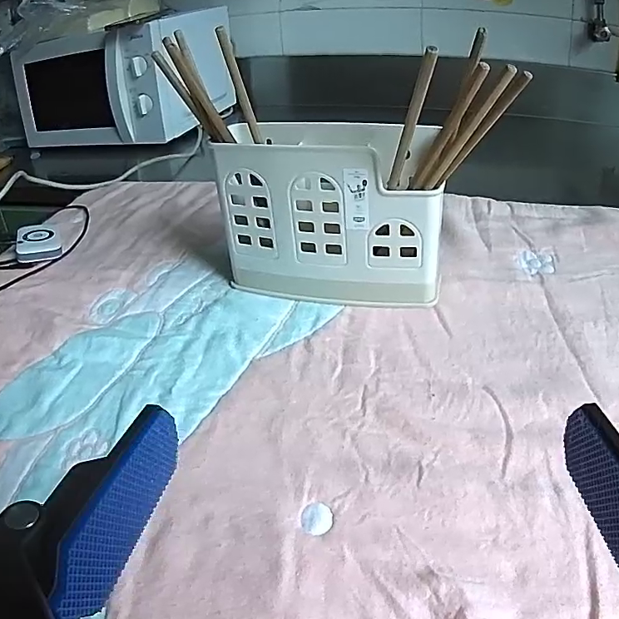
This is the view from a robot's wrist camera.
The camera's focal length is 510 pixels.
Operator: How wide is the white utensil holder at pixel x=315, y=227, so I know how far to open the claw? Report lengths in inches. A rough figure will do.
Robot: 7 inches.
Operator: How far away does the white utensil holder at pixel x=315, y=227 sit from the point where this was shot? Report lengths in inches. A rough figure will do.
Robot: 17 inches.
Operator: Range to the white microwave at pixel x=84, y=88? Report lengths in inches. A rough figure will do.
Robot: 35 inches.
